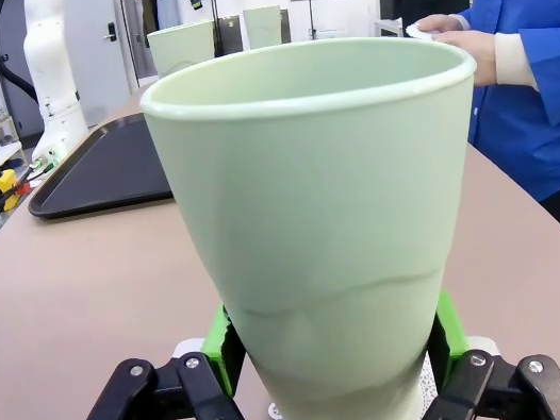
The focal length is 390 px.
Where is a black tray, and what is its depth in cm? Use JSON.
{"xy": [113, 171], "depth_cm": 44.4}
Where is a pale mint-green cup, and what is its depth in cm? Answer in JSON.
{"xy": [312, 155], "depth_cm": 6.0}
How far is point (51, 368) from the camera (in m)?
0.193
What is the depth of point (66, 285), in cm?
26.5
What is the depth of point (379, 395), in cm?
10.9
